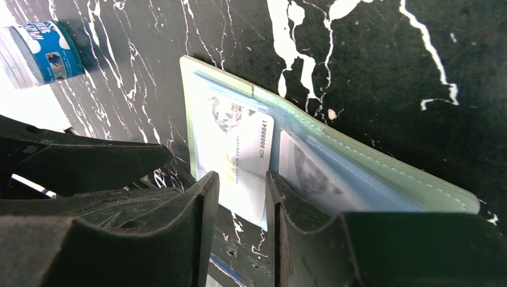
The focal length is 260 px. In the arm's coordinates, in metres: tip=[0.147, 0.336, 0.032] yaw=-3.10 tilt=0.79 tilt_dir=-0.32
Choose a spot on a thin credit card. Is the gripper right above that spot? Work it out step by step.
Thin credit card: at (233, 128)
Going straight down, the gripper lands at: (256, 165)
Error right in the image ≈ -0.018 m
Error up in the image ≈ 0.019 m
Image right, in the arm's axes = (cos(yaw), sin(yaw)) = (cos(-3.10), sin(-3.10)) = (-0.999, -0.042)
Image up, in the arm's axes = (-sin(yaw), cos(yaw)) = (0.042, -0.999)
Move = error right × image right + error up × image up = -0.018 × (-0.999, -0.042) + 0.019 × (0.042, -0.999) = (0.019, -0.018) m
New position = tip + move = (0.147, 0.336) + (0.019, -0.018) = (0.166, 0.318) m
Length of the move = √(0.019² + (-0.018)²) = 0.026 m
Lined up (within 0.02 m)? 0.026 ≥ 0.02, so no
